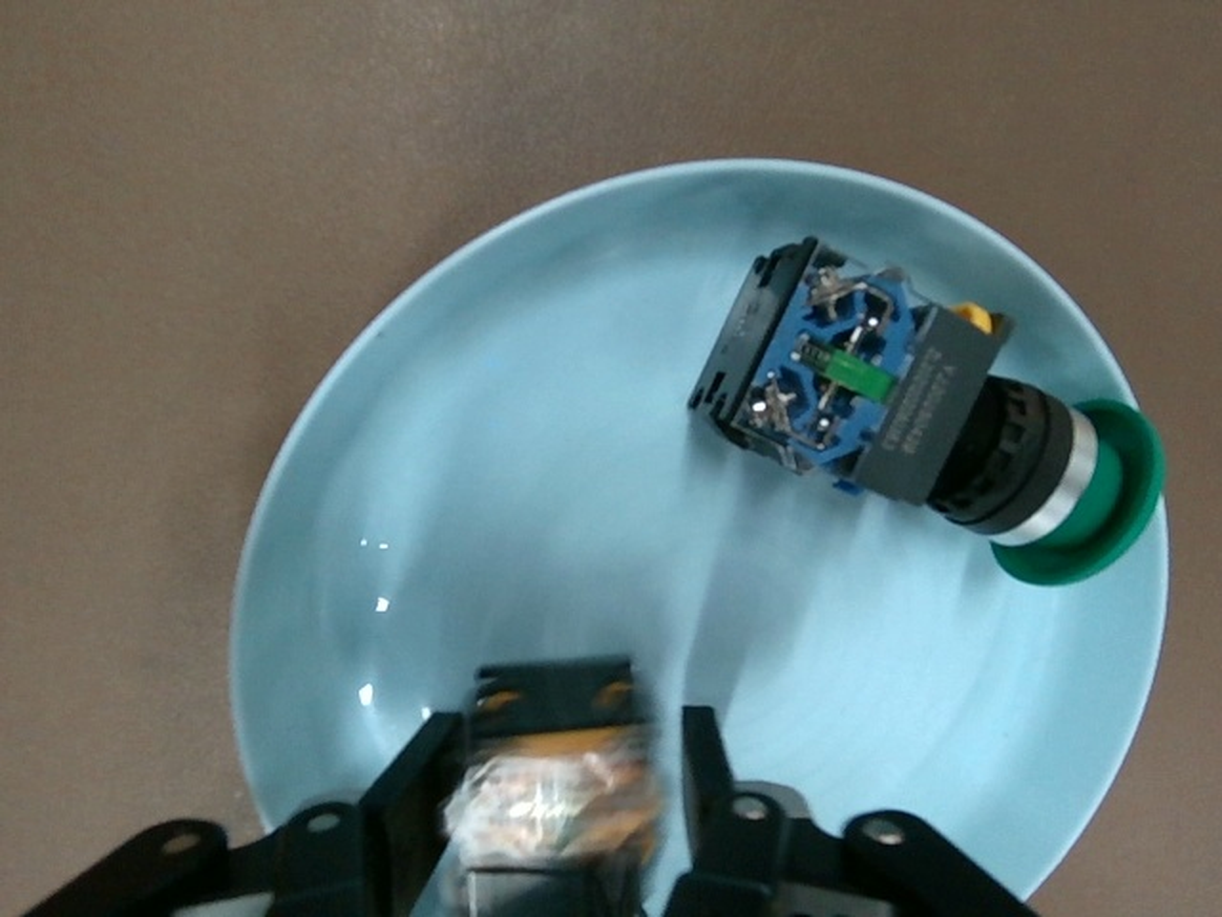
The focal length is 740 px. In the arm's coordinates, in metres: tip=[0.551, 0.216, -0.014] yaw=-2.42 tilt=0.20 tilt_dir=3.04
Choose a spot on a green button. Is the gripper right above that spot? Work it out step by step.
Green button: pixel (900, 409)
Going straight down, the gripper lands at: (570, 746)
Error right in the picture ≈ 0.054 m
Error up in the picture ≈ 0.079 m
Picture right, in the arm's axes = (cos(yaw), sin(yaw)) = (cos(-2.42), sin(-2.42)) = (-0.751, -0.661)
Picture up, in the arm's axes = (-sin(yaw), cos(yaw)) = (0.661, -0.751)
Move = error right · picture right + error up · picture up = 0.054 · (-0.751, -0.661) + 0.079 · (0.661, -0.751) = (0.012, -0.095) m
Goal = tip + move = (0.551, 0.216) + (0.012, -0.095) = (0.563, 0.121) m
Length of the move = √(0.012² + (-0.095)²) = 0.096 m
Lined up (within 0.02 m)? 0.096 ≥ 0.02, so no
